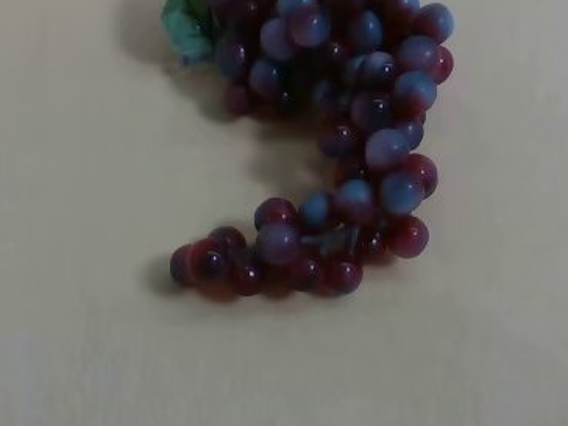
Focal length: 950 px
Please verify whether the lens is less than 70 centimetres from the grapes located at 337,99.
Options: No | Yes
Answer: Yes
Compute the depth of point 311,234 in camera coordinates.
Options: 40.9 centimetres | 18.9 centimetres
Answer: 40.9 centimetres
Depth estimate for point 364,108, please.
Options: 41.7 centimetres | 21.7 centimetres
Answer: 41.7 centimetres
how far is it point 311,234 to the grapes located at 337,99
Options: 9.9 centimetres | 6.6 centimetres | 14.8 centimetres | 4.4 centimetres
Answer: 6.6 centimetres
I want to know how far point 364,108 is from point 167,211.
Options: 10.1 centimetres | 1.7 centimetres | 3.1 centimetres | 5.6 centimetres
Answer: 10.1 centimetres
